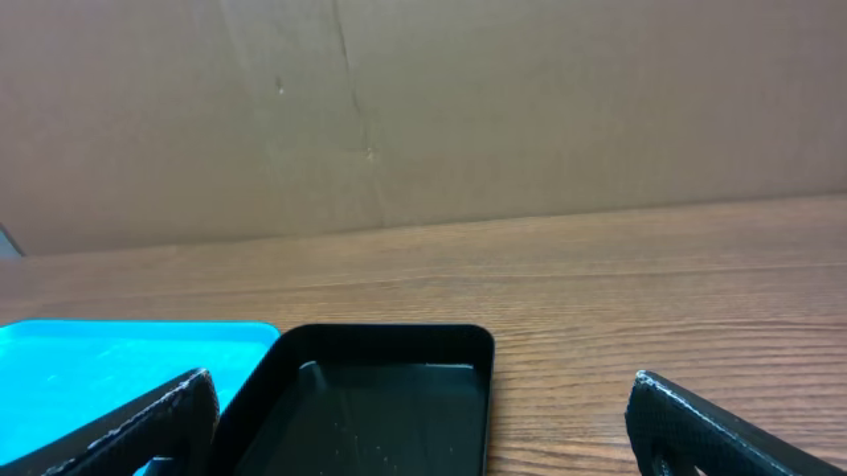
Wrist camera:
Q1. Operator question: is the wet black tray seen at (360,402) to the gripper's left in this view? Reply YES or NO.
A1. YES

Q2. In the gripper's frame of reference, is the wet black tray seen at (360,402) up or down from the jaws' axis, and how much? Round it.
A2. 19cm down

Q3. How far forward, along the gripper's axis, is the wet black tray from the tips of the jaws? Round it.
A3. About 18cm

